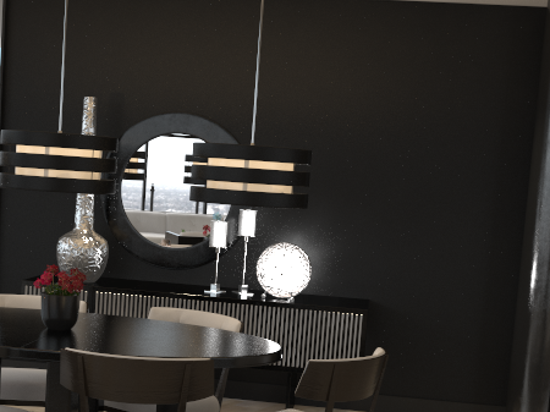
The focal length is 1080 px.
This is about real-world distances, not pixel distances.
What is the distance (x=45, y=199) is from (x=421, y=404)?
9.63ft

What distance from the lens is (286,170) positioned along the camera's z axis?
4802 millimetres

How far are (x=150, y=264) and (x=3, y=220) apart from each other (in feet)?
3.63

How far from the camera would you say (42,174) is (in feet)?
15.8

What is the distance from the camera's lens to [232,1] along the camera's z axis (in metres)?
7.33

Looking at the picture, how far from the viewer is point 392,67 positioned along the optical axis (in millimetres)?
7240

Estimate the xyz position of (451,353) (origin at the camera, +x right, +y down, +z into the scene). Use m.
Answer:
(1.18, 0.99, 7.24)

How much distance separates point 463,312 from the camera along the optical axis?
723cm

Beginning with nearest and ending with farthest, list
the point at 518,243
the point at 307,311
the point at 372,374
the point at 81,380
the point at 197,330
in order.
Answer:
the point at 81,380
the point at 372,374
the point at 197,330
the point at 307,311
the point at 518,243

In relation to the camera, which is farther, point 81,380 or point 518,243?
point 518,243

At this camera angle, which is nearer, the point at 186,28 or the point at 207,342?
the point at 207,342

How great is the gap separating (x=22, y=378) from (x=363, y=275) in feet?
8.86

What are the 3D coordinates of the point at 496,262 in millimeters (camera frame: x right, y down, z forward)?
(1459, 377, 7203)

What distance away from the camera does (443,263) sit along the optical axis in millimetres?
7237

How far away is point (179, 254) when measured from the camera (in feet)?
24.2

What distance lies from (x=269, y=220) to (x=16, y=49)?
6.92 ft

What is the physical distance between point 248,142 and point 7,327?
2.80 m

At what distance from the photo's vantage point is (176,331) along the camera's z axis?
204 inches

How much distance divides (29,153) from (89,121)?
7.55 feet

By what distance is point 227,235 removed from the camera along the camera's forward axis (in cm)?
734

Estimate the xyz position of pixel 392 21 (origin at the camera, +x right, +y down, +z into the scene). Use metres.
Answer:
(0.76, -1.19, 7.23)

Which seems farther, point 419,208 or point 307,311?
point 419,208

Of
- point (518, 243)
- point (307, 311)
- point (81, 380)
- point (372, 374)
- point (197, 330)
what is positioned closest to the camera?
point (81, 380)
